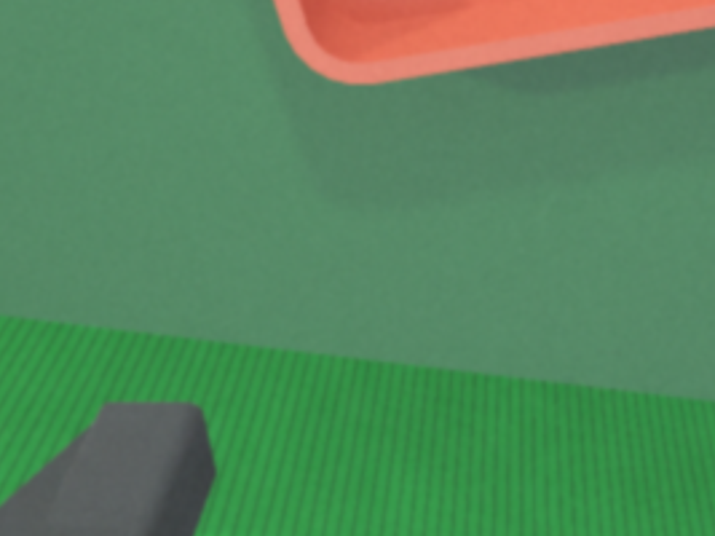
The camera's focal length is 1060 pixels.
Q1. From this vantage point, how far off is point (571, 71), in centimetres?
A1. Roughly 35.7 cm

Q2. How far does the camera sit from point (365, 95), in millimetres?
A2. Roughly 374 mm

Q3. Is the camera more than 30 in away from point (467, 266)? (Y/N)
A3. N

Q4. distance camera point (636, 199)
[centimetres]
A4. Roughly 38.6 cm

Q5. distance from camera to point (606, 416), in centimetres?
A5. Roughly 81.5 cm

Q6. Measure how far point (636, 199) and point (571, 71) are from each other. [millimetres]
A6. Roughly 60 mm

